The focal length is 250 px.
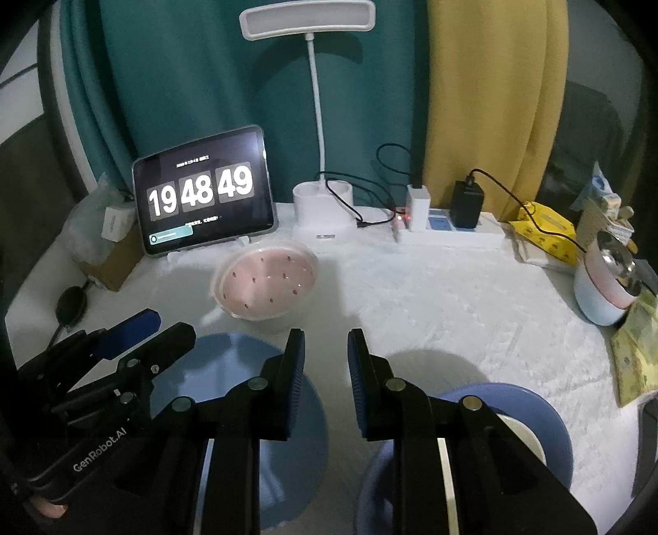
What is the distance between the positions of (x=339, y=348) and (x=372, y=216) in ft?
0.80

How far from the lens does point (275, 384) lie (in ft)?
0.27

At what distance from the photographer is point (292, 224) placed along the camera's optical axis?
16.67 inches

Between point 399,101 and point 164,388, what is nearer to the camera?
point 164,388

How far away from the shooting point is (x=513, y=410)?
12.9cm

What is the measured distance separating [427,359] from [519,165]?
0.34m

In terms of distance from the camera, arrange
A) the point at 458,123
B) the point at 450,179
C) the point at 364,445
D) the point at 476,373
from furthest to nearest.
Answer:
the point at 450,179 > the point at 458,123 > the point at 476,373 > the point at 364,445

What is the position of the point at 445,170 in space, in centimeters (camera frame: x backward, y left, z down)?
(-34.3, -18.7, -15.3)

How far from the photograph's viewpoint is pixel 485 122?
261 millimetres

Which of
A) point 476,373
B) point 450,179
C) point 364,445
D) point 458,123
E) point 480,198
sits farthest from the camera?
point 450,179

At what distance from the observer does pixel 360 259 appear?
1.176 feet

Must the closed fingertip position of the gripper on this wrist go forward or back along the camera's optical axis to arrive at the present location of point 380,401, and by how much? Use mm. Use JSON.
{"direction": "back", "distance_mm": 55}

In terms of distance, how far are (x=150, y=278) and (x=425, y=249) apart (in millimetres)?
451

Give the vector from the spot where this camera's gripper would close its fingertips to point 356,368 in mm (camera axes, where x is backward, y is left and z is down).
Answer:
(36, -11, 2)

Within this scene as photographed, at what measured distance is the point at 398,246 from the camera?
14.60 inches

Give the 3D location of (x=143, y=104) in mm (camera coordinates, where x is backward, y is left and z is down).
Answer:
(-308, 344, -310)

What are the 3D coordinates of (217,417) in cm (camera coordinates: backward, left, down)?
(-6.6, 3.5, 4.8)

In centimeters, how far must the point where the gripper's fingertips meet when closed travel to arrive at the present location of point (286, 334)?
16.1

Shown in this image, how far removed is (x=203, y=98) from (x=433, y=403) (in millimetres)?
497

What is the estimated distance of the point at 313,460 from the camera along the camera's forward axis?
0.15 meters

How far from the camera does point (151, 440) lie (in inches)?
1.89

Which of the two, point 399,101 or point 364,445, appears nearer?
point 364,445

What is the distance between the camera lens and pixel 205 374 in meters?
0.23

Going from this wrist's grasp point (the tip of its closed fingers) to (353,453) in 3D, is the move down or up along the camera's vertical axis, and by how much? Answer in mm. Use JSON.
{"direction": "down", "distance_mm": 129}

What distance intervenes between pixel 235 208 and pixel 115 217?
8.15 inches

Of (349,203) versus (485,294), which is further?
(349,203)

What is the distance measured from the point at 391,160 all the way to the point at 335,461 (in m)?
0.41
